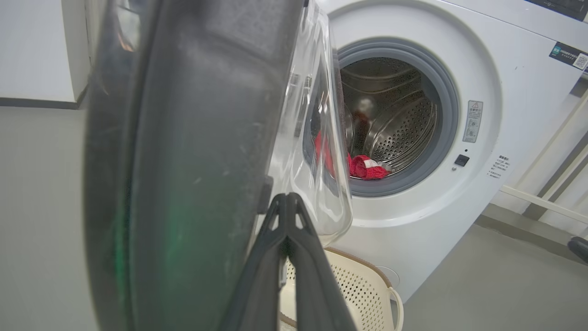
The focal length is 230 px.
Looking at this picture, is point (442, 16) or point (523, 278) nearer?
point (442, 16)

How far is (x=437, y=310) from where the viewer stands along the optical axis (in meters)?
0.69

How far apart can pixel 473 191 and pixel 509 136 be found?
0.12 m

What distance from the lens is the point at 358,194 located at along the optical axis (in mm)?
534

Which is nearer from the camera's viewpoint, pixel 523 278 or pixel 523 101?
pixel 523 101

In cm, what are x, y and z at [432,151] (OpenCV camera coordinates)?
(28.7, -5.2, 46.1)

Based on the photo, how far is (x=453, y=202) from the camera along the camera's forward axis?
18.38 inches

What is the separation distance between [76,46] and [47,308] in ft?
4.16

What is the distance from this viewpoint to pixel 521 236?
1.17 m

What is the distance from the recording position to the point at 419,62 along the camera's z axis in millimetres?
391

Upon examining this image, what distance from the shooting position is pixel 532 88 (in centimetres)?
35.0

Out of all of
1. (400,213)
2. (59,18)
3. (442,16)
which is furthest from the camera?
(59,18)

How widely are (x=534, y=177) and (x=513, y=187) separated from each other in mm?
105

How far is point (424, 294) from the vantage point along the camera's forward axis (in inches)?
28.53

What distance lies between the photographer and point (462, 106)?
0.41 m

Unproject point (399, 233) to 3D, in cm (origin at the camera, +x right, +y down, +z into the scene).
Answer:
(24.7, 13.3, 52.4)

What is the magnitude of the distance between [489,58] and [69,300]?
889mm
